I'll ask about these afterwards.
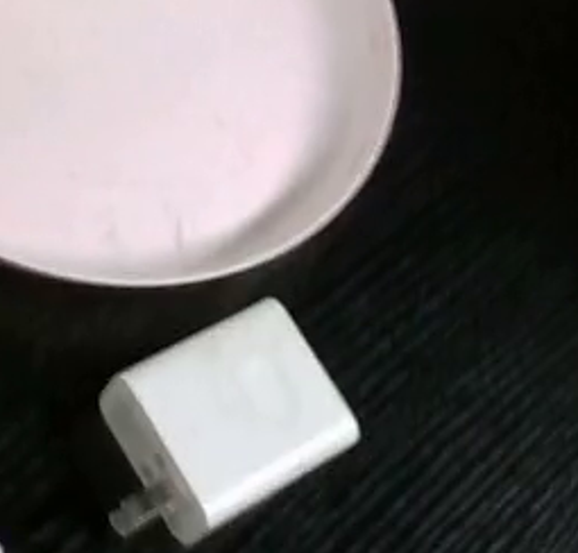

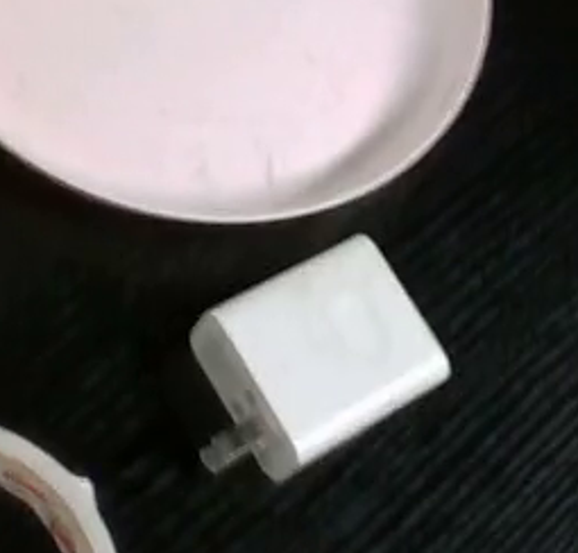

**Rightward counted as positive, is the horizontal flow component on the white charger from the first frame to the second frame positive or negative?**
positive

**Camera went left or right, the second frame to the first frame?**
right

